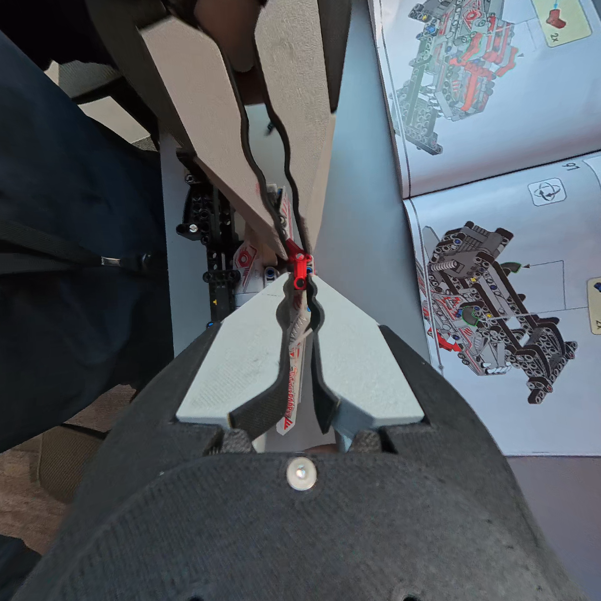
Seen from the camera, the spot at (57, 506) lies further off than the spot at (253, 177) by about 44 inches.
In camera coordinates, the spot at (29, 237) has a depth of 7 inches.
Measured from the camera, the spot at (212, 2) is 4 inches away.
Of the spot at (259, 143) and the spot at (147, 325), the shallower in depth is the spot at (259, 143).
The actual distance between the spot at (212, 2) and the spot at (259, 143) is close to 5 inches.
The camera depth at the spot at (109, 20) is 3 inches.
